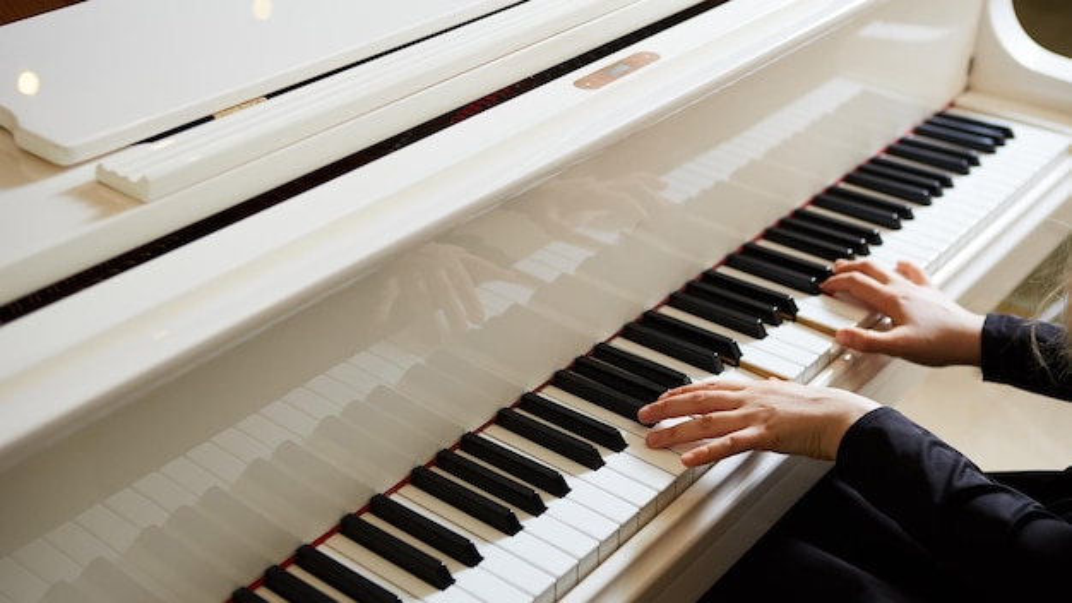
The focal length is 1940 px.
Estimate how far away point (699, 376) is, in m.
1.520
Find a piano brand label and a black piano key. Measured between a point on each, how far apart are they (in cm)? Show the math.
Piano brand label: at (615, 71), depth: about 150.9 cm
Black piano key: at (425, 530), depth: about 135.1 cm
Offset in the image plane: about 36.6 cm
Depth offset = 150.9 - 135.1 = 15.8 cm
Straight-line distance = sqrt(offset in the image plane^2 + depth offset^2) = sqrt(36.6^2 + 15.8^2) = 39.9 cm
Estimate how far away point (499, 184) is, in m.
1.341
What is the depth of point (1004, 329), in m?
1.619
